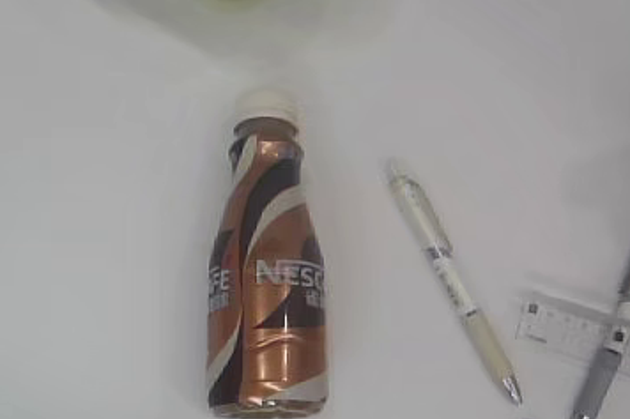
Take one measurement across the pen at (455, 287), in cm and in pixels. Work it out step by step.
Real size ~ 14.6 cm
Edge pixels: (391, 159), (512, 400)
Apparent size = sqrt((512 - 391)**2 + (400 - 159)**2) = 270 px
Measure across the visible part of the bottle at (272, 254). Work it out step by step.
Real size ~ 5.3 cm
Edge pixels: (211, 254), (321, 254)
Apparent size = 321 - 211 = 110 px
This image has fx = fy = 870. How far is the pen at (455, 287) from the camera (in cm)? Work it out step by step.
Distance from the camera = focal length * real size / apparent size = 870 * 14.6 / 270 = 47.0 cm
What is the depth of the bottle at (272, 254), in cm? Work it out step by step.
Distance from the camera = focal length * real size / apparent size = 870 * 5.3 / 110 = 41.9 cm
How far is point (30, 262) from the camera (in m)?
0.440
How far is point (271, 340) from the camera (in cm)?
39.5
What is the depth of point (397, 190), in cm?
47.6
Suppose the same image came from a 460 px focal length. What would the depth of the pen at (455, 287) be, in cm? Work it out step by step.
Distance from the camera = focal length * real size / apparent size = 460 * 14.6 / 270 = 24.9 cm
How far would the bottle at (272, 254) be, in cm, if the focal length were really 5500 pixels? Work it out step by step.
Distance from the camera = focal length * real size / apparent size = 5500 * 5.3 / 110 = 265.0 cm
